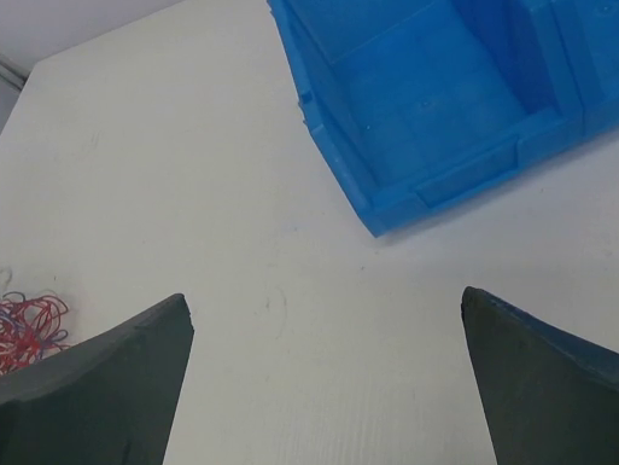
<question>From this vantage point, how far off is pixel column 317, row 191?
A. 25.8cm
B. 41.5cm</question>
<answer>B</answer>
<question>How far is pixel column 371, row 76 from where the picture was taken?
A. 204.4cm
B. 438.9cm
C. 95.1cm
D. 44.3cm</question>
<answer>D</answer>
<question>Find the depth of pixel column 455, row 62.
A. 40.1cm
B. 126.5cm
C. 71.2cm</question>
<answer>A</answer>
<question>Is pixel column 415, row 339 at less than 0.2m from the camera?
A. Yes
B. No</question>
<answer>B</answer>
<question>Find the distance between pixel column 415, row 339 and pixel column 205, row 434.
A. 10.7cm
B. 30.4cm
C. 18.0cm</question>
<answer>C</answer>
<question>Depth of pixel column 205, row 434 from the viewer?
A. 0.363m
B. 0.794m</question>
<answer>A</answer>
